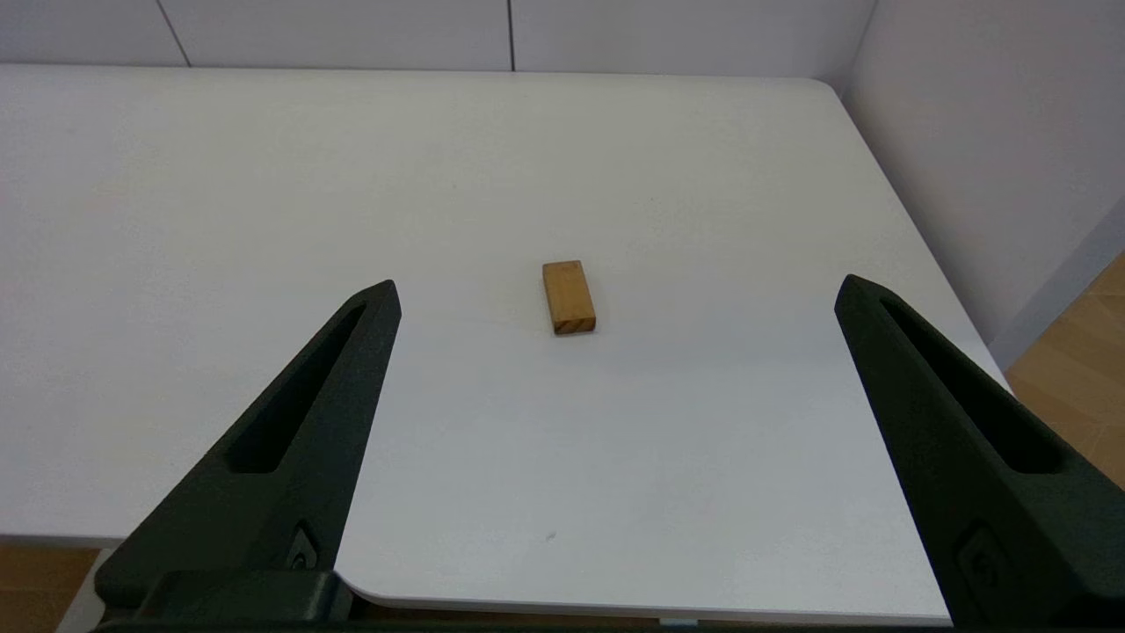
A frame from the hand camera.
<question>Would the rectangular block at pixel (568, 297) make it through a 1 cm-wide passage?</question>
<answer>no</answer>
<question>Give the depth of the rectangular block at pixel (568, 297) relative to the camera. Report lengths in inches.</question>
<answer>around 15.7 in</answer>
